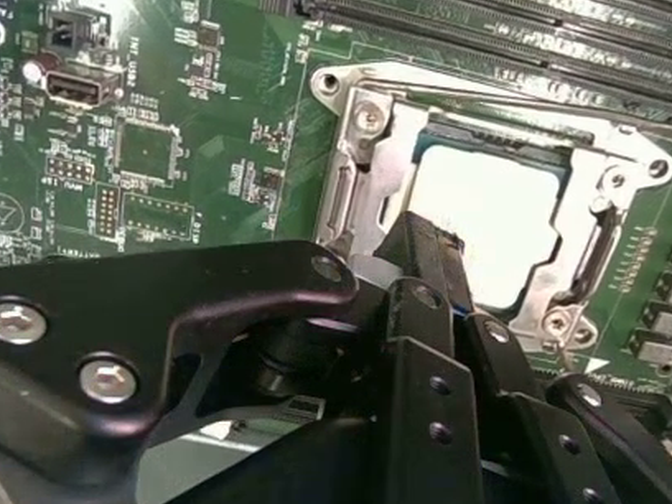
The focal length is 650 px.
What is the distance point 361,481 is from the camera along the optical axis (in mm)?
77

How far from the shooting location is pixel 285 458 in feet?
0.25

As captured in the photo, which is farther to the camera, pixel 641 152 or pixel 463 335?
pixel 641 152

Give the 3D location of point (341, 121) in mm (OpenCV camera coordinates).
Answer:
(2, -35, 177)

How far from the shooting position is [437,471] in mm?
74

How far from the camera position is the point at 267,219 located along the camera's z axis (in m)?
0.19

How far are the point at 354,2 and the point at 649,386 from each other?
0.15 m

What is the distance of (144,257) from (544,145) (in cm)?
12.2

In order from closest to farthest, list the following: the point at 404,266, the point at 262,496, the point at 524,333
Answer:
1. the point at 262,496
2. the point at 404,266
3. the point at 524,333

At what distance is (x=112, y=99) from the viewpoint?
0.18m

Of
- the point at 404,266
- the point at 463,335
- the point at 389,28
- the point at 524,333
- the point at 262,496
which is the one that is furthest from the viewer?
the point at 524,333

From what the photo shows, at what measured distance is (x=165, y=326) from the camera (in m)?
0.08

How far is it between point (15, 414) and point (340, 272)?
0.196 ft

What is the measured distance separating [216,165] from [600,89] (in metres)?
0.11

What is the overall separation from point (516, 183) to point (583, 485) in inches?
4.20

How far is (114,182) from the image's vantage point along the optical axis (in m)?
0.19

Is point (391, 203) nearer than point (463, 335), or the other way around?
point (463, 335)

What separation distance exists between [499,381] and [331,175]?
9.1cm

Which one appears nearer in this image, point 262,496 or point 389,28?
point 262,496

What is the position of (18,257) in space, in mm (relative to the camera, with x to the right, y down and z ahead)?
(-97, 2, 205)

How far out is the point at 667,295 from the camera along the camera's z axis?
190mm

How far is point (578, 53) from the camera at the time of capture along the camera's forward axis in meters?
0.17

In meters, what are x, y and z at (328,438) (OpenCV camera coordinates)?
(-0.001, 0.024, 0.083)
